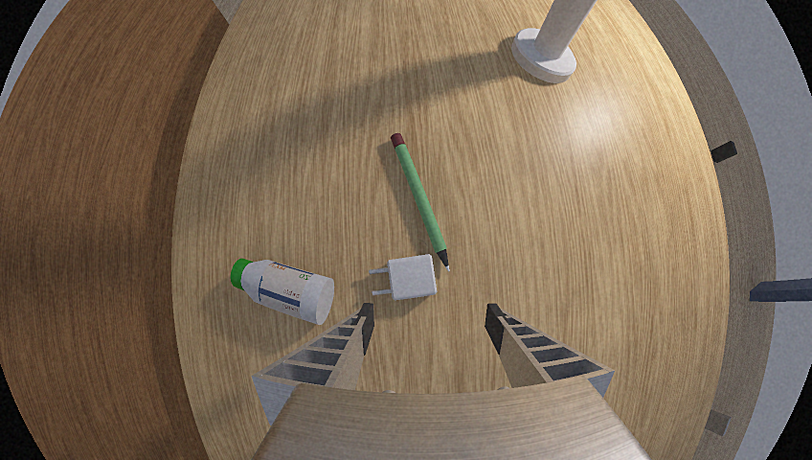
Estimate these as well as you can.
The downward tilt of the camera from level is 82°.
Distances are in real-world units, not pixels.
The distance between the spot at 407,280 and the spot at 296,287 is 0.09 m.
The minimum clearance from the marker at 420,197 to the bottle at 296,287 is 0.09 m.
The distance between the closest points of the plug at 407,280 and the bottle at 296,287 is 0.03 m.
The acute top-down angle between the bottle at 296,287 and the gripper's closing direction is 12°.
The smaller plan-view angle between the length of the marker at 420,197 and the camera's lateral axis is 70°.
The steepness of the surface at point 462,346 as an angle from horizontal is 0°.
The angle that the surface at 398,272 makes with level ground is 0°.
